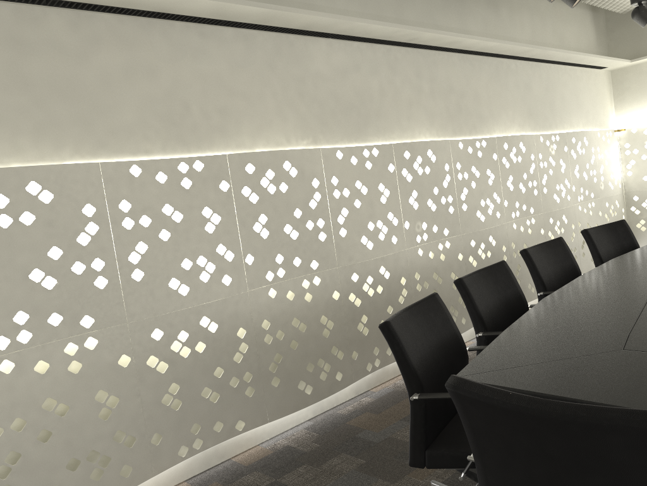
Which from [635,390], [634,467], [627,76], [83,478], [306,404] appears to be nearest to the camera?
[634,467]

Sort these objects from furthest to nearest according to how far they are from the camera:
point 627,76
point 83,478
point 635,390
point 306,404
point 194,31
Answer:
point 627,76 → point 306,404 → point 194,31 → point 83,478 → point 635,390

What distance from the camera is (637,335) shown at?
1516 millimetres

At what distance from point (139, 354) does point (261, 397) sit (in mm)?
670

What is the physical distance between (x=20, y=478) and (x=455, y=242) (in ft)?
9.25

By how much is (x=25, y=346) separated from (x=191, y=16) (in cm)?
153

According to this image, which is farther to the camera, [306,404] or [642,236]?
[642,236]

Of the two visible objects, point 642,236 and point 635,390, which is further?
point 642,236

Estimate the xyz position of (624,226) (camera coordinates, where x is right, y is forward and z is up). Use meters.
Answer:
(1.80, 3.36, 0.10)

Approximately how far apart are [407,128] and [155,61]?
172 cm

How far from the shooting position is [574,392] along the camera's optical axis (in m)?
1.20

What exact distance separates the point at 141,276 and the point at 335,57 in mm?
1673

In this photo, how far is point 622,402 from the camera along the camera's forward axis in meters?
1.12

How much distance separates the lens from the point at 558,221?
15.7 ft

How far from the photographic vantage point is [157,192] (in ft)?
7.83

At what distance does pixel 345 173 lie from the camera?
314cm

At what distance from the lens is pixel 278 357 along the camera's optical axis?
2.84 meters

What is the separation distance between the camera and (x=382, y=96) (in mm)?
3450

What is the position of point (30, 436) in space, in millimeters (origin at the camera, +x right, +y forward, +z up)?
(-1056, 2016, -694)

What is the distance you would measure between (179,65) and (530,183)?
3.18m

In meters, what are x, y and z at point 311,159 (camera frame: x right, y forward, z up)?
(-0.06, 2.95, 0.44)

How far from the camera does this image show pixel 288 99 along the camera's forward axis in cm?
295

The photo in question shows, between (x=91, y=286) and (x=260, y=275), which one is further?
(x=260, y=275)
